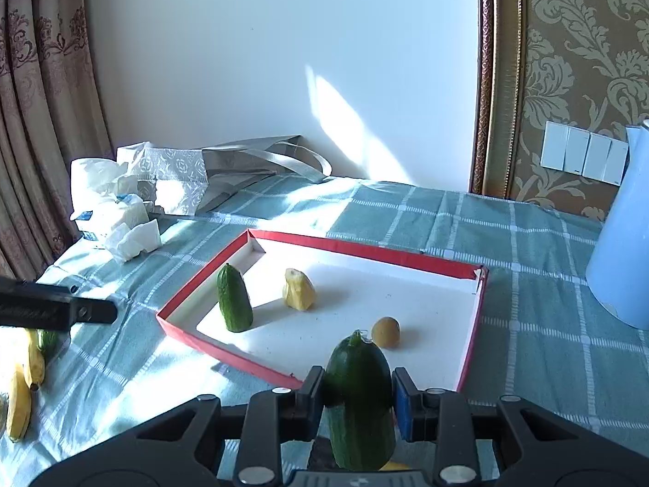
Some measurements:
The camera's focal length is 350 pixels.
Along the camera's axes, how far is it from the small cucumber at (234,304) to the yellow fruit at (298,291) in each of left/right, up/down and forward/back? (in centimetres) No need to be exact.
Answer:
right: 6, then up: 1, then forward: 1
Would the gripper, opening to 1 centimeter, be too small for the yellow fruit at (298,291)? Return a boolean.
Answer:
True
